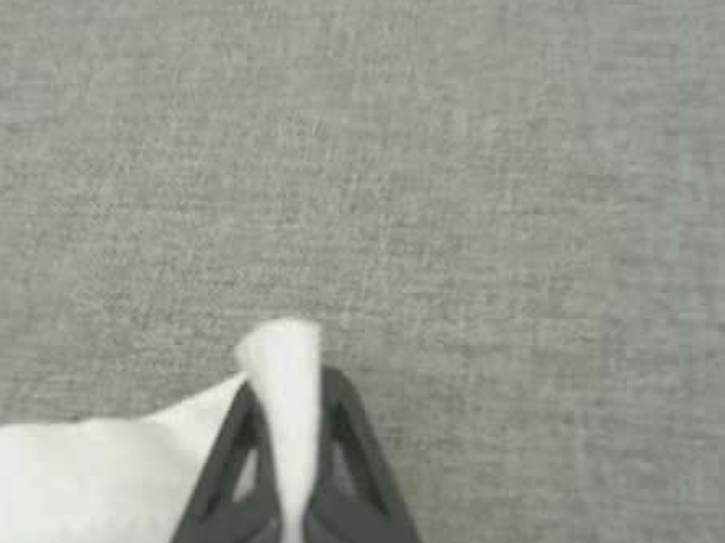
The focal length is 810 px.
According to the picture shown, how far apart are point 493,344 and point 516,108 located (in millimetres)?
48

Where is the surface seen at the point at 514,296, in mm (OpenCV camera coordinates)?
(24, 4, 132)

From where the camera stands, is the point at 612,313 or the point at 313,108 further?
the point at 313,108

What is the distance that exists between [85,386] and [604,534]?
0.263 feet

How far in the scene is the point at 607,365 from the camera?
0.125 metres

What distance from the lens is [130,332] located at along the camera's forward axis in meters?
0.130

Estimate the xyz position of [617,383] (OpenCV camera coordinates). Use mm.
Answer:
(37, 17, 124)

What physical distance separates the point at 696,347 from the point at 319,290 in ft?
0.188

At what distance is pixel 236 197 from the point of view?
5.66 inches

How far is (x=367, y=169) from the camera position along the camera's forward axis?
14.6 centimetres

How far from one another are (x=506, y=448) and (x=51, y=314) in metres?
0.077

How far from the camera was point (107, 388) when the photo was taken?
4.89 inches

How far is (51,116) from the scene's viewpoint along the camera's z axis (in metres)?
0.156

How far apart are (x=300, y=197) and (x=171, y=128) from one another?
1.22 inches

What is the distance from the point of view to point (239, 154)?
14.9cm

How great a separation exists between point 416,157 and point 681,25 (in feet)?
0.192

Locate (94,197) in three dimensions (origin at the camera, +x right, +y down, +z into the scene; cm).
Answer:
(-4.9, -1.4, 14.5)

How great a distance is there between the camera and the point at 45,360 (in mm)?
127

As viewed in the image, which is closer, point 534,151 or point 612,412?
point 612,412

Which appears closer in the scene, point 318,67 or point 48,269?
point 48,269

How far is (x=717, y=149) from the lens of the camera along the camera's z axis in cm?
14.6
